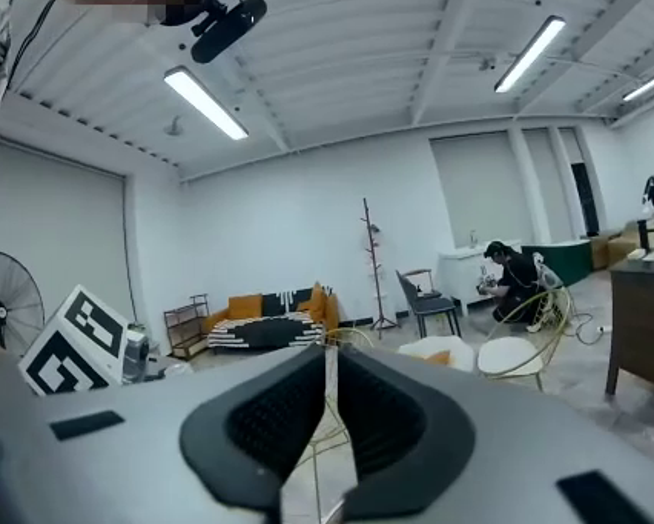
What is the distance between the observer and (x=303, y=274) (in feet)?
11.10

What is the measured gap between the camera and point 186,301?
3388 millimetres

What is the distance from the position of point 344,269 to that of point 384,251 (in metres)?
0.63

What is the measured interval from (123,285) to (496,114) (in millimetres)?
6092

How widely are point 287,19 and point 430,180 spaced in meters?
2.76

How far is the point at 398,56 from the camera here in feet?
5.64

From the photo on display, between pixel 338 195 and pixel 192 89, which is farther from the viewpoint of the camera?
pixel 338 195

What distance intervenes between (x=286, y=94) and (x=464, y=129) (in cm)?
288.3

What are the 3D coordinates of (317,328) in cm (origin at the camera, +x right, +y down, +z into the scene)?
(-11.7, 77.8, 270.5)

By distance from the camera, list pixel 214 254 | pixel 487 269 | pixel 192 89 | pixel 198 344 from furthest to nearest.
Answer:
pixel 214 254, pixel 198 344, pixel 487 269, pixel 192 89

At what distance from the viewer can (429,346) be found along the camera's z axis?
1.70 metres

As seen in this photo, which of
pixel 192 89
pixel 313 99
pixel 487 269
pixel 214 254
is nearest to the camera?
pixel 192 89

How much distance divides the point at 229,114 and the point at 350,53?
1.33 m

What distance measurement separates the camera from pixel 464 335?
2.24 m

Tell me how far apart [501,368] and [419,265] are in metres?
2.41

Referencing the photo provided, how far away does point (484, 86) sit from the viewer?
228.5 centimetres

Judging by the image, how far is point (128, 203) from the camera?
2564mm

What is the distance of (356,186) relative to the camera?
323.4 centimetres

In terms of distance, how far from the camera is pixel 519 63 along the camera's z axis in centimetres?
140.6

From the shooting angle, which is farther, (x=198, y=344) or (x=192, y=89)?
(x=198, y=344)

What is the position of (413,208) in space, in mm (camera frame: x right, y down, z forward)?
(1260, -763, 3163)

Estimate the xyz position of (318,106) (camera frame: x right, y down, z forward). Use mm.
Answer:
(-114, -1955, 2539)

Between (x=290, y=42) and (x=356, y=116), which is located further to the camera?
(x=356, y=116)
